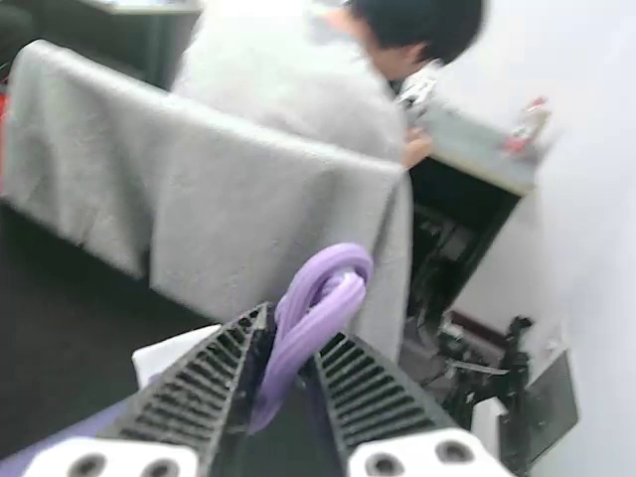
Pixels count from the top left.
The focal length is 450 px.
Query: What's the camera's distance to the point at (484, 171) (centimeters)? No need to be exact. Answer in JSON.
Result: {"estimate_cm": 157}
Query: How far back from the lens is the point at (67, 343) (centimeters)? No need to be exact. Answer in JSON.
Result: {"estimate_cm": 50}
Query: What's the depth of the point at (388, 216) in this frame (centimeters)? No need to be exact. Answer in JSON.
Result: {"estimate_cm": 57}
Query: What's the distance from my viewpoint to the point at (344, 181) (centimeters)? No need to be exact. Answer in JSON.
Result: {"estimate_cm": 55}
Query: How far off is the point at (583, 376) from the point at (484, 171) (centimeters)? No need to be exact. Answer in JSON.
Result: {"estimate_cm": 71}
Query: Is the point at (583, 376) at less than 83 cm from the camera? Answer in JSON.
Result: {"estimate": false}
